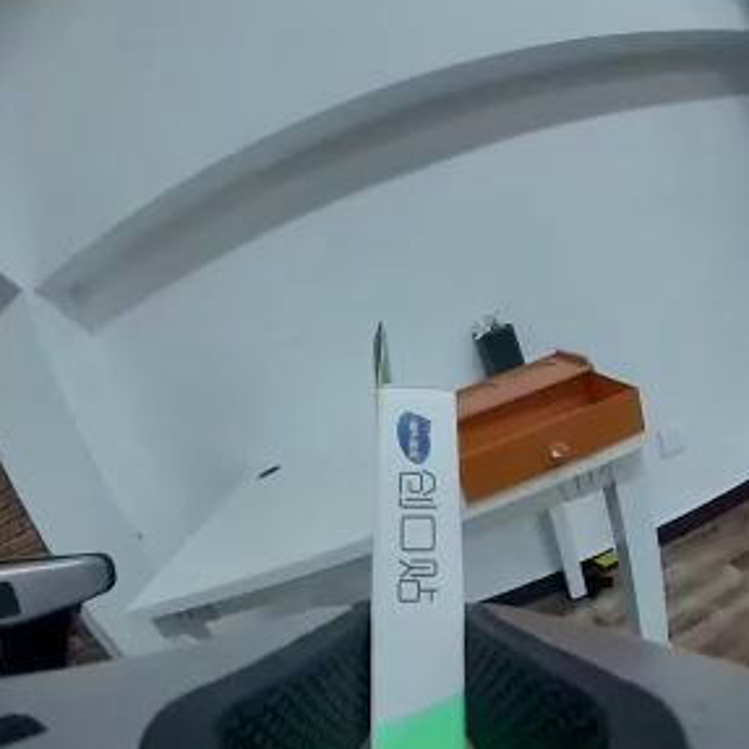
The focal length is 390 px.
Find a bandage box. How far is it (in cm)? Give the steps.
Pixel: (416, 585)
Edges: (372, 582), (463, 581)
Apparent size = √((463 - 372)² + (582 - 581)²) = 91 px
Real size ≈ 2.3 cm
Distance from the camera = focal length × real size / apparent size = 390 × 2.3 / 91 = 9.9 cm
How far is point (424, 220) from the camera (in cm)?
100.6
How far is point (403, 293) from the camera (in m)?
1.046
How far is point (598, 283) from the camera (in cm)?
106.4
